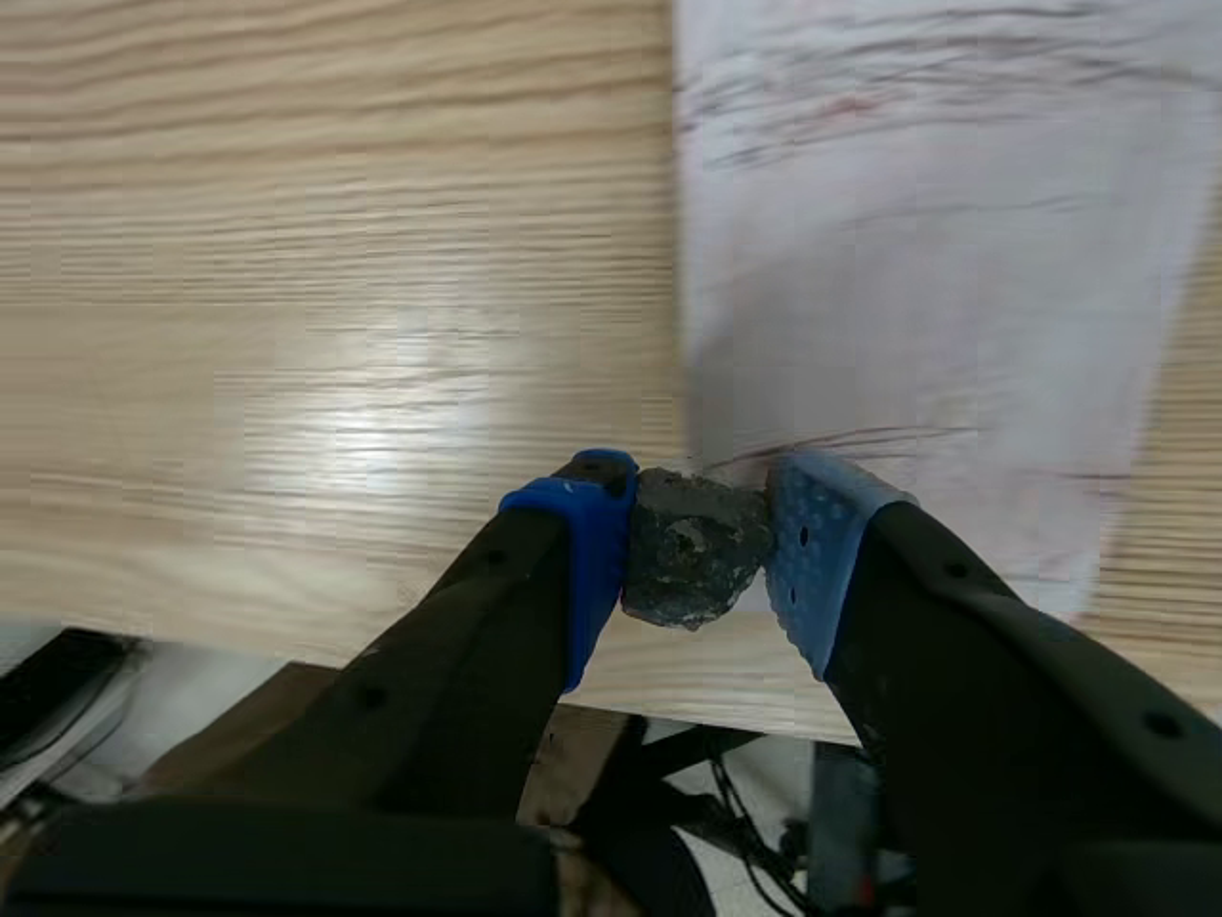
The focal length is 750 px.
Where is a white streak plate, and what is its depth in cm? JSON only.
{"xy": [915, 247], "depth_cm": 9.5}
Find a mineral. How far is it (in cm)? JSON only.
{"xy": [692, 547], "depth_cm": 12.7}
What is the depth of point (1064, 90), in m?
0.083
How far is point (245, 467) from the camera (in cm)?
16.4
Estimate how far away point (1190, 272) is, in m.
0.098
